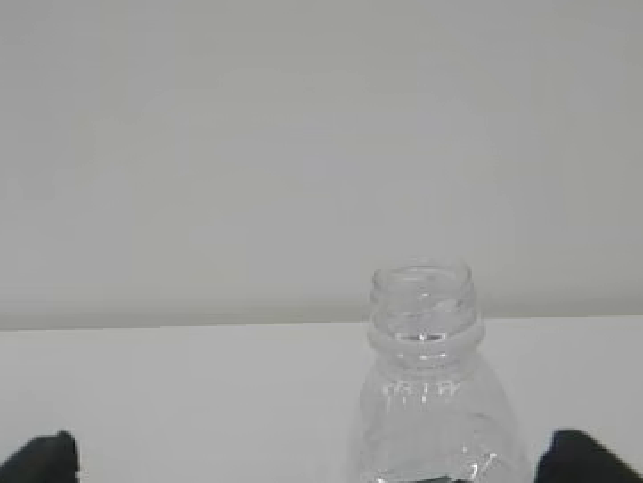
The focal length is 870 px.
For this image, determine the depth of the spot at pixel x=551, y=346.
about 21.2 inches
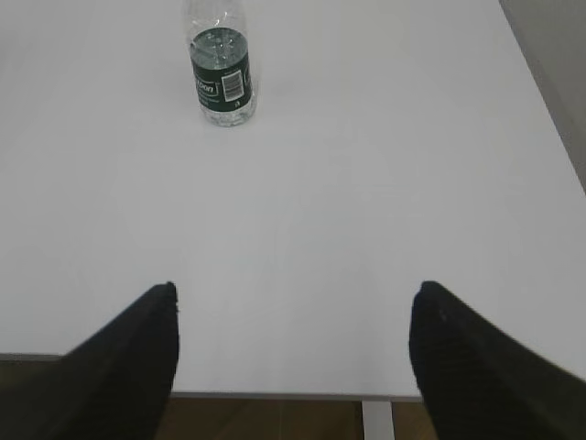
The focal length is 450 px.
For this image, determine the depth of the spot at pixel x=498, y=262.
about 14.5 inches
